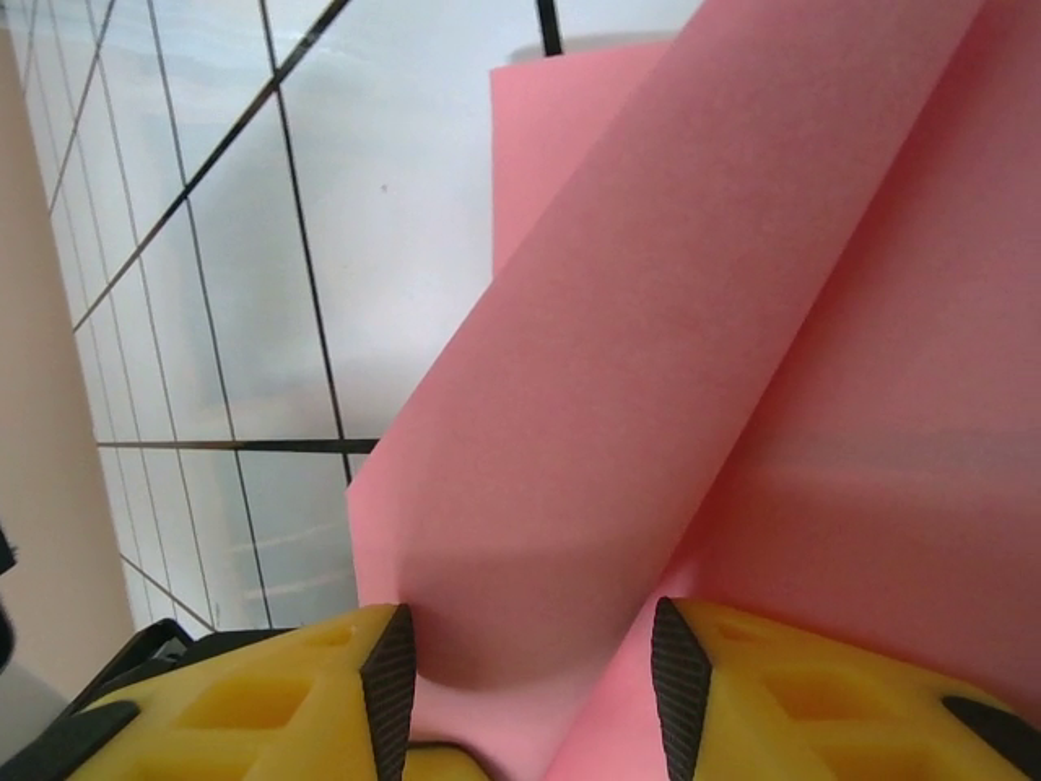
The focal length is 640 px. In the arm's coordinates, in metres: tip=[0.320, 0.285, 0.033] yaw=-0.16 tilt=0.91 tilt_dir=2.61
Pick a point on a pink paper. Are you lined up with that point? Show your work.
Pink paper: at (532, 487)
Spot straight below the gripper: (534, 634)
Gap right in the image ≈ 0.003 m
Gap up in the image ≈ 0.023 m
Image right, in the arm's axes = (cos(yaw), sin(yaw)) = (cos(-0.16), sin(-0.16)) = (0.987, -0.159)
Image up, in the arm's axes = (-sin(yaw), cos(yaw)) = (0.159, 0.987)
Move = gap right × image right + gap up × image up = 0.003 × (0.987, -0.159) + 0.023 × (0.159, 0.987) = (0.007, 0.022) m
New position = tip + move = (0.320, 0.285) + (0.007, 0.022) = (0.327, 0.307) m
Length of the move = √(0.007² + 0.022²) = 0.023 m
Lined up (within 0.02 m)? 0.023 ≥ 0.02, so no
